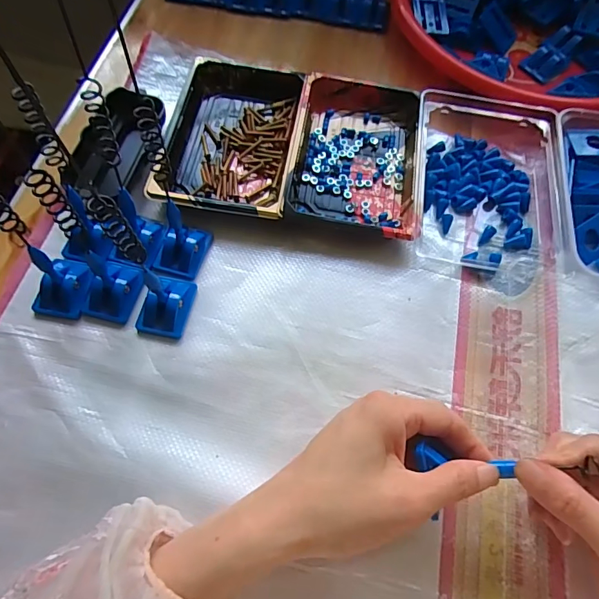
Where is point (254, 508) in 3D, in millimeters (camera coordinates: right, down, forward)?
(-23, 104, 222)

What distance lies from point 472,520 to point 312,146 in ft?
1.03

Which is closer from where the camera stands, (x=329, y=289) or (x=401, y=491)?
(x=401, y=491)

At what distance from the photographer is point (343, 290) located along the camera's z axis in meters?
0.34

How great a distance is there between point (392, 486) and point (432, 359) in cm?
12.9

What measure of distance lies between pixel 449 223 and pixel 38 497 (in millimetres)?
353

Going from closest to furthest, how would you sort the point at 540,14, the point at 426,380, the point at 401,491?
the point at 401,491, the point at 426,380, the point at 540,14

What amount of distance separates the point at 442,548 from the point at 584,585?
83 mm

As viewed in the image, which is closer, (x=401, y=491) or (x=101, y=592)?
(x=101, y=592)

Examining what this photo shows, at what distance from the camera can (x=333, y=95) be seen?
0.42 meters

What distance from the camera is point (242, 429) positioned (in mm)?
300

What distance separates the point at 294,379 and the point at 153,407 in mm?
97

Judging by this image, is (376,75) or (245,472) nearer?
(245,472)

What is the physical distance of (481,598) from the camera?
0.26 m

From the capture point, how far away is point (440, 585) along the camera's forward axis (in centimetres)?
26.3

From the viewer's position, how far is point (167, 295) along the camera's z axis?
0.32 m

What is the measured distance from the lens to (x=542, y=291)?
0.35m

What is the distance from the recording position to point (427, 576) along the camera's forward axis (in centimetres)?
26.5

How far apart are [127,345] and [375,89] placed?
0.31 meters

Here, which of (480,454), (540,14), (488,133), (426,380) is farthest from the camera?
(540,14)

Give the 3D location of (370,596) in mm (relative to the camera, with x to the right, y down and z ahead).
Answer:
(41, 173, 261)

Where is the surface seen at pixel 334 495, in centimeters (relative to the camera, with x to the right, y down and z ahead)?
(1.7, 9.5, 21.7)

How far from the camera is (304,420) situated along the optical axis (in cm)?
30.2
